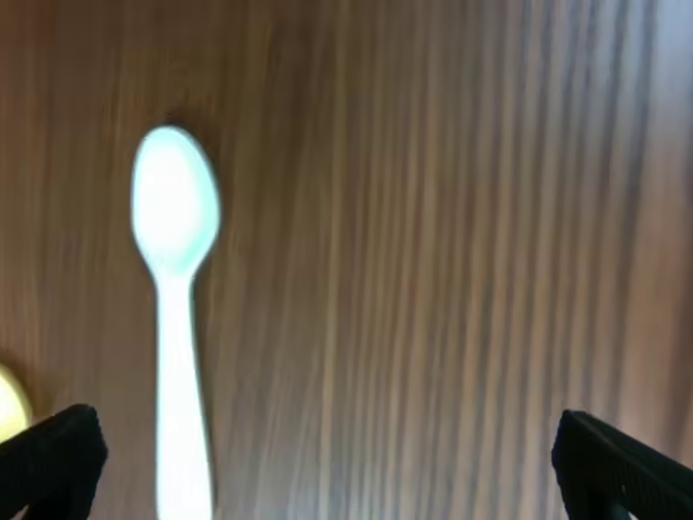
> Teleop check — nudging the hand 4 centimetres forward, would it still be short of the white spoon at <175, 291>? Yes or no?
yes
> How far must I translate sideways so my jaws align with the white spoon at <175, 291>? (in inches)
2.4 left
